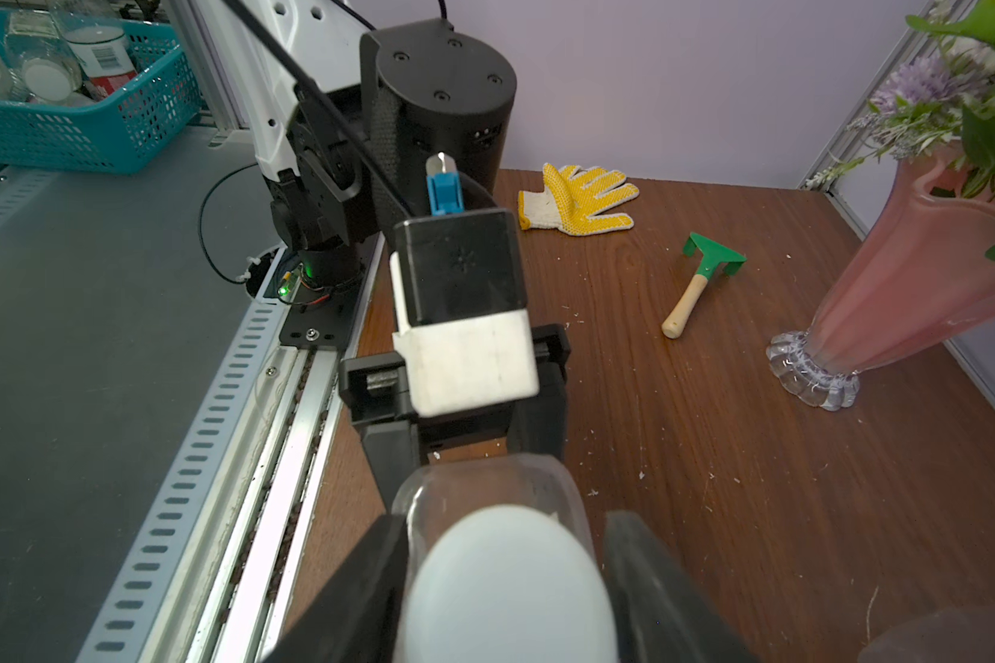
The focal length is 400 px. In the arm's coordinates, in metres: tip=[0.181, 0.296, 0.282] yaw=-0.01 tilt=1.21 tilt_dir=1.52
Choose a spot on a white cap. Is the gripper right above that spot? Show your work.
White cap: at (506, 598)
Spot straight below the gripper: (491, 536)
Gap right in the picture ≈ 0.000 m
Gap up in the picture ≈ -0.014 m
Picture right, in the arm's axes = (cos(yaw), sin(yaw)) = (cos(-0.01), sin(-0.01)) = (1.000, -0.010)
Picture up, in the arm's axes = (-sin(yaw), cos(yaw)) = (0.010, 1.000)
Move = gap right × picture right + gap up × picture up = 0.000 × (1.000, -0.010) + (-0.014) × (0.010, 1.000) = (0.000, -0.014) m
Target = tip + move = (0.181, 0.296) + (0.000, -0.014) = (0.181, 0.282) m
Distance to move = √(0.000² + (-0.014)²) = 0.014 m
Lined up (within 0.02 m)? 0.014 < 0.02, so yes
